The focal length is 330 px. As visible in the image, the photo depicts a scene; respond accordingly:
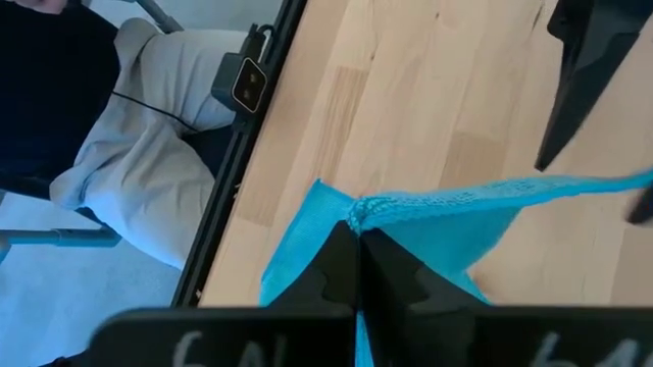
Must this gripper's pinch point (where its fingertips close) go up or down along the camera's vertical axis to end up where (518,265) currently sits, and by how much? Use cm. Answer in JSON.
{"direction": "down", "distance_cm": 4.8}

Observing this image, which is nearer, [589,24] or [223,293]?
[589,24]

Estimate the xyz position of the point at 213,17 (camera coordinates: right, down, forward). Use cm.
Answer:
(-40.3, -61.4, 122.3)

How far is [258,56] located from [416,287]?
0.322 m

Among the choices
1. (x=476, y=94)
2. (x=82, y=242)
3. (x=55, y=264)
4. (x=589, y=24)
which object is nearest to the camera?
(x=589, y=24)

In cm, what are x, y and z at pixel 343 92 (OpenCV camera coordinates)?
(2.1, -9.2, 33.6)

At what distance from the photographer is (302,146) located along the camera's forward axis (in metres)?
0.336

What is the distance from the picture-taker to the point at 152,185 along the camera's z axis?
641 mm

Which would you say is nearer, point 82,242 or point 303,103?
point 303,103

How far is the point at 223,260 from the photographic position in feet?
1.097

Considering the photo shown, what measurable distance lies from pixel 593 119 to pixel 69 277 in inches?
64.75

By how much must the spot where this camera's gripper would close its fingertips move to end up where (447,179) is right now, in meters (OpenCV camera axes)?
(0.100, -0.021, 0.184)

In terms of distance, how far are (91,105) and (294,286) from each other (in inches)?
29.21

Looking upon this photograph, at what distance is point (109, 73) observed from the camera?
2.170 ft

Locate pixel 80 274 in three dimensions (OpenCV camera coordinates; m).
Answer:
(-0.946, 0.359, 1.282)

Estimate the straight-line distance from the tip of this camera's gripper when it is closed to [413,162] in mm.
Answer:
211

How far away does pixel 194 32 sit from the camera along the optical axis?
0.713m

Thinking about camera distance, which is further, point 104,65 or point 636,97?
point 104,65

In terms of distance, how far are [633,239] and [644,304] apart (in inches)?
1.84

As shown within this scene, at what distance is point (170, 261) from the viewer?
640mm

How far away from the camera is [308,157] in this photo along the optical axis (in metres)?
0.332

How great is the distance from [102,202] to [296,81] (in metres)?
0.514

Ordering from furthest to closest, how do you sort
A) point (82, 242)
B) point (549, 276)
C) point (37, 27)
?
point (82, 242) → point (37, 27) → point (549, 276)

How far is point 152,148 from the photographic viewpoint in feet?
2.175

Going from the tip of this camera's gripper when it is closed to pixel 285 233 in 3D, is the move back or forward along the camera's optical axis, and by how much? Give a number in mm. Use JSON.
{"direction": "forward", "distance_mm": 214}

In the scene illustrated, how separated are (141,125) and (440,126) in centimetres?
60.4

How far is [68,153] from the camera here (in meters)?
0.649
